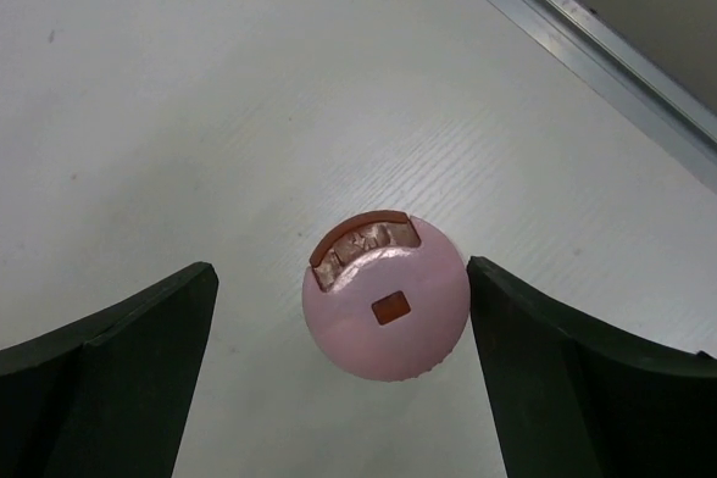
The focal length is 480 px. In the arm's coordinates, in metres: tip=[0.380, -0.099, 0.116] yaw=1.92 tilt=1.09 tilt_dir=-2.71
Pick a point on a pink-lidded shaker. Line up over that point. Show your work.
Pink-lidded shaker: at (387, 298)
Where the gripper would land: (339, 271)
Error right in the image ≈ 0.017 m
Error up in the image ≈ -0.009 m
Image right, in the arm's axes = (cos(yaw), sin(yaw)) = (cos(1.92), sin(1.92)) = (-0.342, 0.940)
Image up, in the arm's axes = (-sin(yaw), cos(yaw)) = (-0.940, -0.342)
Move = error right × image right + error up × image up = 0.017 × (-0.342, 0.940) + (-0.009) × (-0.940, -0.342) = (0.003, 0.019) m
Target = tip + move = (0.380, -0.099) + (0.003, 0.019) = (0.383, -0.080) m
Length of the move = √(0.003² + 0.019²) = 0.019 m
Lined up before the move (within 0.02 m)? 0.019 < 0.02, so yes
